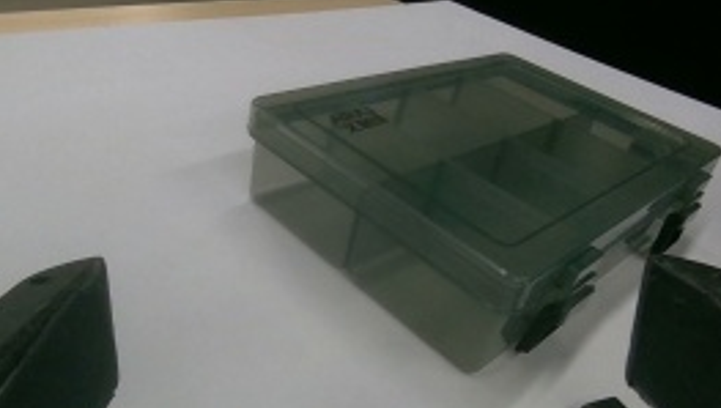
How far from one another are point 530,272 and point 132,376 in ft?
0.41

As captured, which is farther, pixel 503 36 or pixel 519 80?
pixel 503 36

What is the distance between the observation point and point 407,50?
0.50 m

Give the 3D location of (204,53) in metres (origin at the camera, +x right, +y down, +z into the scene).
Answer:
(-0.107, -0.102, 0.405)

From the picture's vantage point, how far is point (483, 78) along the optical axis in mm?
342

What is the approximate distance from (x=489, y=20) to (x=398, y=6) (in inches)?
4.02

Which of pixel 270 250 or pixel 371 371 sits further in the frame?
pixel 270 250

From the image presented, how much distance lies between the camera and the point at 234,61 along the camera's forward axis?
404mm

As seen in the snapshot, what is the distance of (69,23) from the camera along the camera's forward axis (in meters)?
0.45

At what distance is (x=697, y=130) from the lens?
48.3cm

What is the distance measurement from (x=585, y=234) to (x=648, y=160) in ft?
0.30

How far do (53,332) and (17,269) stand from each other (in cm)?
15.1

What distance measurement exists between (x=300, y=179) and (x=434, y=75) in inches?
4.78

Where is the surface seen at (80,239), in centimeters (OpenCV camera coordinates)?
(-10.6, 1.3, 21.7)

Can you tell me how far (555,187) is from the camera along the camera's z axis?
0.788ft

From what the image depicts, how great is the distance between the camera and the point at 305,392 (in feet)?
0.59

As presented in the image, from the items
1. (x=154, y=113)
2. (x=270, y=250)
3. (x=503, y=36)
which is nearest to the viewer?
(x=270, y=250)

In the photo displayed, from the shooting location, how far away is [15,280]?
192 millimetres

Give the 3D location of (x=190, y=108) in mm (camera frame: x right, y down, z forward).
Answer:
(-95, -53, 329)

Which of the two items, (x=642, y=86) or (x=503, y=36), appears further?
(x=503, y=36)

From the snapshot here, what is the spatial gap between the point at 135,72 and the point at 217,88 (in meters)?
0.05

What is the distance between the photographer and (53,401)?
6.9cm

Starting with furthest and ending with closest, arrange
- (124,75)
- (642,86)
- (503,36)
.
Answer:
1. (503,36)
2. (642,86)
3. (124,75)
